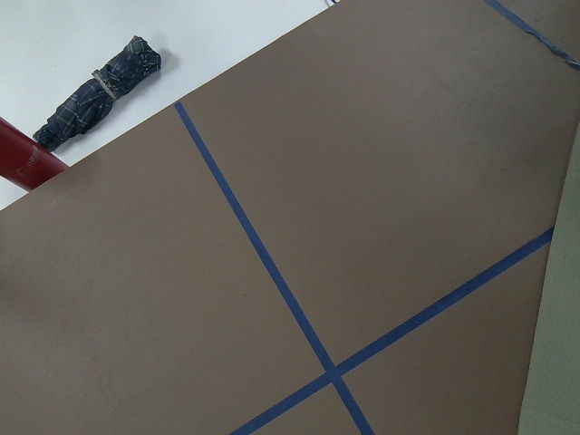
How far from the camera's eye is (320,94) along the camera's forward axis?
0.522 meters

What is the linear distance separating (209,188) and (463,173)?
28.5 cm

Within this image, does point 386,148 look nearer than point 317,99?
Yes

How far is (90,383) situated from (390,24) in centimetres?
55.1

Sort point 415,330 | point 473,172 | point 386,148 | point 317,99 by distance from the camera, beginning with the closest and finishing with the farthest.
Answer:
point 415,330 → point 473,172 → point 386,148 → point 317,99

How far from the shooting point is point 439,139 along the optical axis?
46.5 cm

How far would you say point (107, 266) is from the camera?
49.2cm

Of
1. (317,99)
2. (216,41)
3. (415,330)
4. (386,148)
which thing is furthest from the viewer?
(216,41)

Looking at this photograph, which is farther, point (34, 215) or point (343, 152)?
point (34, 215)

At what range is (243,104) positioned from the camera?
1.776ft

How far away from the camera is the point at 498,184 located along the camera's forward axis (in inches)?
17.01

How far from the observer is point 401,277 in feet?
1.368

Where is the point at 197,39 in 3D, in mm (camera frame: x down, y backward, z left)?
(-313, -731, 162)

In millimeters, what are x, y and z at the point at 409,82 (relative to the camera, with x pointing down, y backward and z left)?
(-163, -501, -141)

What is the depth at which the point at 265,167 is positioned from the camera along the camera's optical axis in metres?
0.499

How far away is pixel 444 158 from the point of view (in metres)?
0.455

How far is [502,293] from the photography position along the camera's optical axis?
1.288ft

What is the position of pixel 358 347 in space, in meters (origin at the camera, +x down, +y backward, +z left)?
(0.121, -0.401, -0.065)

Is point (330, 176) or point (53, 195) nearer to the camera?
point (330, 176)

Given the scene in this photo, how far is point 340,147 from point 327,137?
0.021 meters

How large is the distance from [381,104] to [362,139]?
0.169 ft

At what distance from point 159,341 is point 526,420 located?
35.1cm

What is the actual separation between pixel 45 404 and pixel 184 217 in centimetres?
24.5
